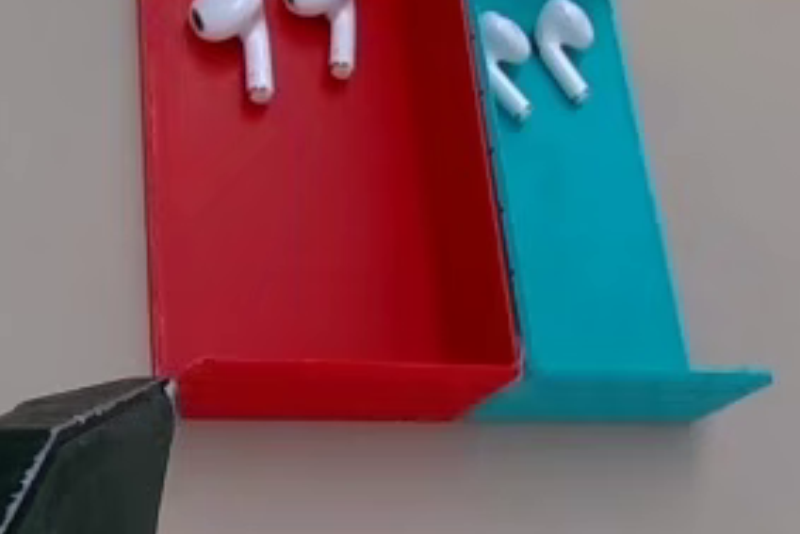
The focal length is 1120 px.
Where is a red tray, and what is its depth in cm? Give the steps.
Pixel: (329, 272)
Edges: (144, 111), (475, 95)
Apparent span = sqrt((475 - 144)^2 + (111 - 95)^2) = 331 px
True span: about 7.9 cm
Distance = focal length * true span / apparent span = 1120 * 7.9 / 331 = 26.7 cm
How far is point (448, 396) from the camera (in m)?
0.247
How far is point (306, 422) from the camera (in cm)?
24.7
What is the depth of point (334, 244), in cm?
26.7
